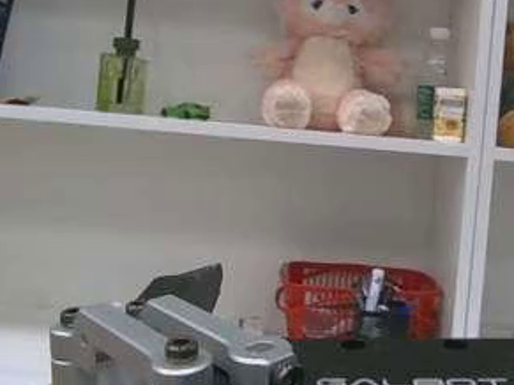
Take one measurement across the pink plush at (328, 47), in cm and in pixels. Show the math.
Physical size ≈ 17.8 cm
Endpoints: (282, 44), (395, 53)
Apparent size = √((395 - 282)² + (53 - 44)²) = 113 px
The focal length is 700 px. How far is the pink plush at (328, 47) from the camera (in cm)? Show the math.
Distance from the camera = focal length × physical size / apparent size = 700 × 17.8 / 113 = 110.3 cm
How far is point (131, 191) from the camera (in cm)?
118.1
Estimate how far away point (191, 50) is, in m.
1.189
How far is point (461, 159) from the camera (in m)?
1.019
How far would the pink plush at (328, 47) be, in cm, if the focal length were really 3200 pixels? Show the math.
Distance from the camera = focal length × physical size / apparent size = 3200 × 17.8 / 113 = 504.1 cm
